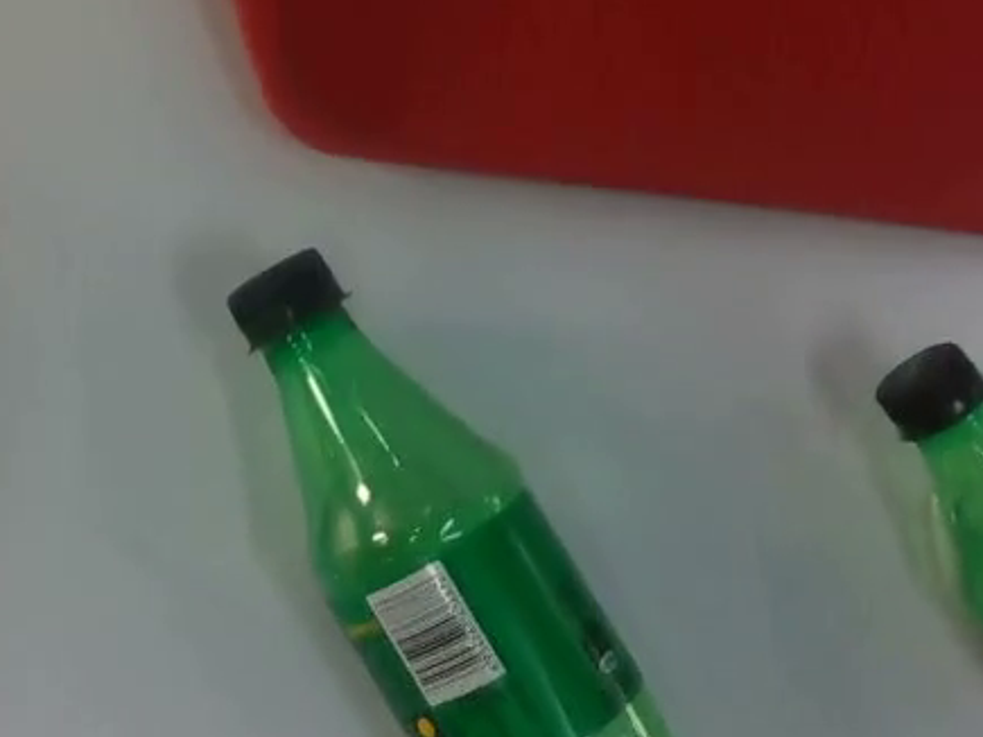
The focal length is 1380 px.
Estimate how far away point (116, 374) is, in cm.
38.0
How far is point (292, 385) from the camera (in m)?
0.366
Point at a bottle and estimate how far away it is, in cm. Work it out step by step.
Location: (507, 677)
Edges: (392, 708), (589, 593)
Size in the image = sqrt((589 - 392)**2 + (708 - 593)**2) = 228 px
True size ~ 6.0 cm
Distance = focal length * true size / size in the image = 1380 * 6.0 / 228 = 36.3 cm
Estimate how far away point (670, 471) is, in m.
0.434
